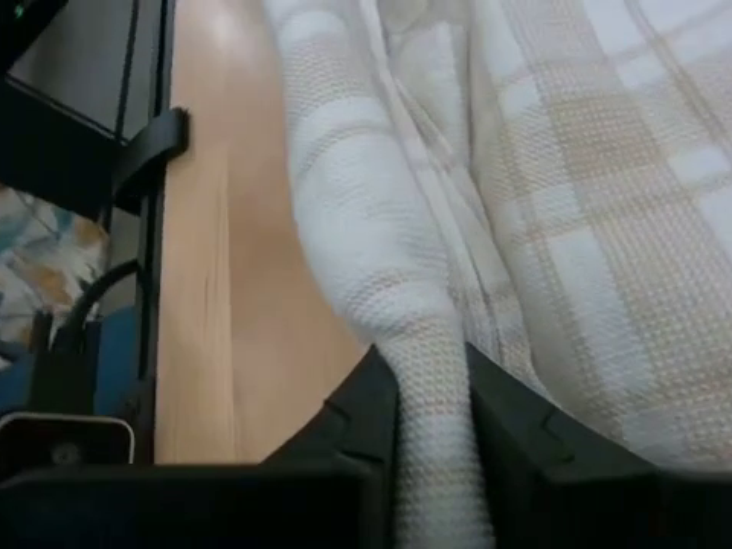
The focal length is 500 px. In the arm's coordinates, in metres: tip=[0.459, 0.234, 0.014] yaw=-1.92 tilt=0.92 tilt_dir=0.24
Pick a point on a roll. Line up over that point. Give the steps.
Roll: at (410, 328)
Spot straight below the gripper: (429, 360)
Gap right in the picture ≈ 0.008 m (measured in the arm's xy plane; from this camera angle, the point appears left of the landing spot)
Gap up in the picture ≈ 0.001 m
Picture right, in the arm's axes = (cos(yaw), sin(yaw)) = (cos(-1.92), sin(-1.92)) = (-0.342, -0.940)
Picture up, in the arm's axes = (-sin(yaw), cos(yaw)) = (0.940, -0.342)
Move = gap right × picture right + gap up × picture up = 0.008 × (-0.342, -0.940) + 0.001 × (0.940, -0.342) = (-0.002, -0.008) m
Target = tip + move = (0.459, 0.234) + (-0.002, -0.008) = (0.457, 0.226) m
Length of the move = √((-0.002)² + (-0.008)²) = 0.008 m
Lined up before moving (within 0.02 m)? 0.008 < 0.02, so yes
